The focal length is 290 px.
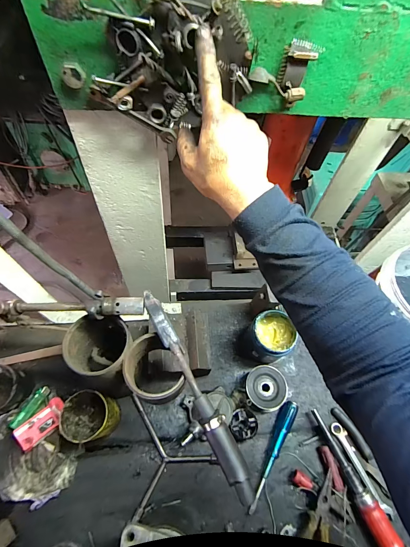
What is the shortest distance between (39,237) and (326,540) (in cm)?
192.5

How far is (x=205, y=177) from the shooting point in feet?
1.04

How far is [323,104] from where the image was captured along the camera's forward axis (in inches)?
15.51

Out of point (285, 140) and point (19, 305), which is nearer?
point (19, 305)

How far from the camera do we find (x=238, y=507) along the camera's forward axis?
505 mm

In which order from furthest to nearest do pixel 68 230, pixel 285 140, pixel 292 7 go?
1. pixel 68 230
2. pixel 285 140
3. pixel 292 7

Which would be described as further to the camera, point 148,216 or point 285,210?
point 148,216

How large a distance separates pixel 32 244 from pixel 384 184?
115.7cm

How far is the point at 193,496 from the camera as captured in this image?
509 millimetres

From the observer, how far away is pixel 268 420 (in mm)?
575

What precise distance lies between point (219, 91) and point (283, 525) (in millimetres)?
669

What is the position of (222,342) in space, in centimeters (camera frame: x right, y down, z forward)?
(3.9, 15.5, 64.3)

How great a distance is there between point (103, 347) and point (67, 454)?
0.20m

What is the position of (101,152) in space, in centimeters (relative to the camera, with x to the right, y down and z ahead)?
(-16.5, -19.2, 45.4)

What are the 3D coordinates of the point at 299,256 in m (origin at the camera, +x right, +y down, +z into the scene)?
(0.098, -0.018, 0.294)

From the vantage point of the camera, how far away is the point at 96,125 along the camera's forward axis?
41.3cm

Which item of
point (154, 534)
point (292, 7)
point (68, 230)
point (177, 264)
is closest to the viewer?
point (292, 7)

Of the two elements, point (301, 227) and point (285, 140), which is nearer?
point (301, 227)

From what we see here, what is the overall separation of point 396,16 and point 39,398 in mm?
774

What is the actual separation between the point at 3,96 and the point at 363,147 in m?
1.79

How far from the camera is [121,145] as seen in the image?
44.4 cm

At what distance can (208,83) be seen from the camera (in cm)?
29.0

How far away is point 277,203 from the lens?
1.016 feet
